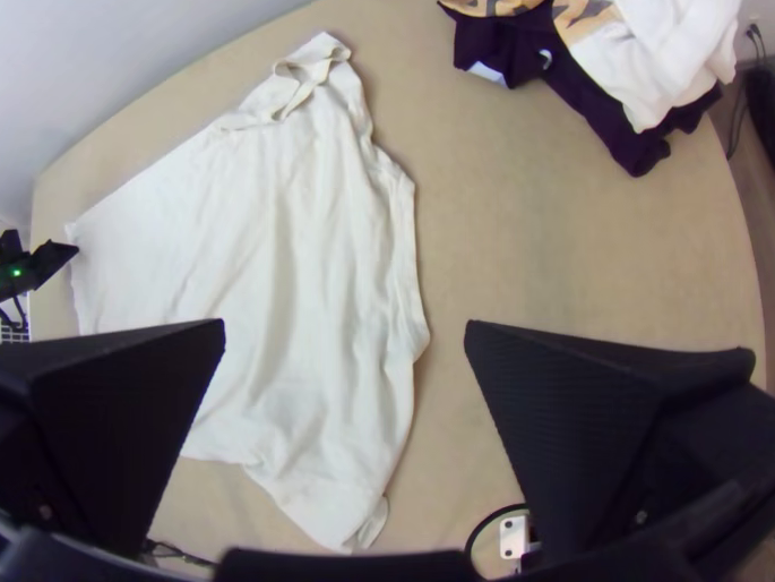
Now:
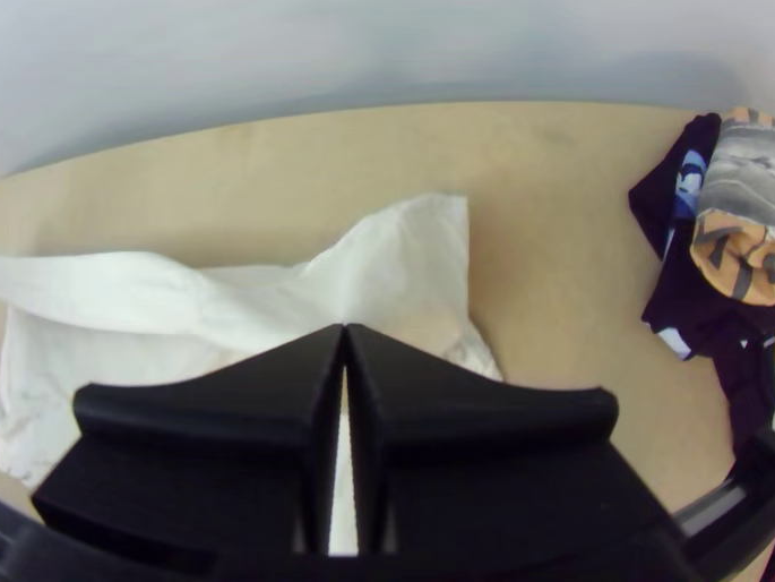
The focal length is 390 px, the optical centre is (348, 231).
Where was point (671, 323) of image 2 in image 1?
[475, 59]
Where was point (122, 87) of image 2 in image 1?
[121, 65]
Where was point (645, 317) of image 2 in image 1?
[457, 65]
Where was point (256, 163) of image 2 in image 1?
[212, 77]
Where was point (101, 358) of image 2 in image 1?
[136, 235]
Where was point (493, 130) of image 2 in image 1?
[345, 5]
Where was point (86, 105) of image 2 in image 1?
[99, 86]
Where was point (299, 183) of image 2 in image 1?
[237, 77]
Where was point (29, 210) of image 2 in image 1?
[72, 178]
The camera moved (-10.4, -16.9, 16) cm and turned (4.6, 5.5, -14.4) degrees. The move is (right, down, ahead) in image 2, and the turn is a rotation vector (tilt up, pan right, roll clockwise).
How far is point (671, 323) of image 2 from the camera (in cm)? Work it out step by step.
Same point in image 1: (475, 59)
Lens distortion: too large to triangulate
Depth by eye ~ 19.5 cm
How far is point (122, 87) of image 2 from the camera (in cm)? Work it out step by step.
Same point in image 1: (121, 65)
Lens distortion: too large to triangulate
Depth by eye ~ 35.8 cm
